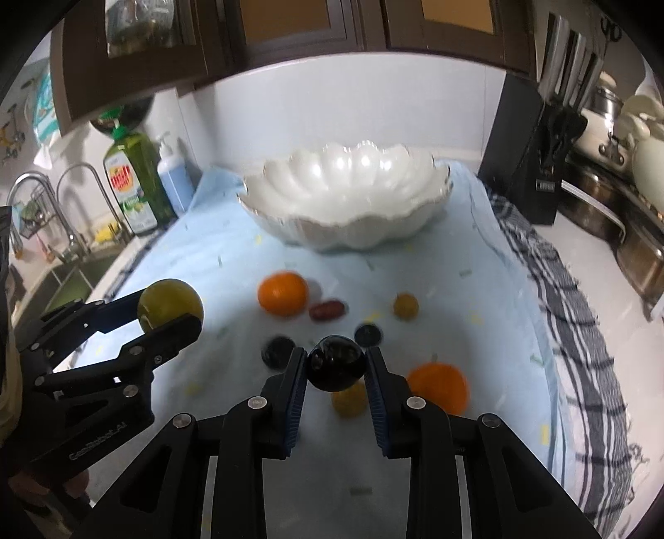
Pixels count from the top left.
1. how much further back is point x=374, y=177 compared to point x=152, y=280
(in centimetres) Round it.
10
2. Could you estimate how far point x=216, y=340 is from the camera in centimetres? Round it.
22
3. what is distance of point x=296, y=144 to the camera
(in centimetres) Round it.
43
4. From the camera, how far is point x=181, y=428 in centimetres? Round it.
6
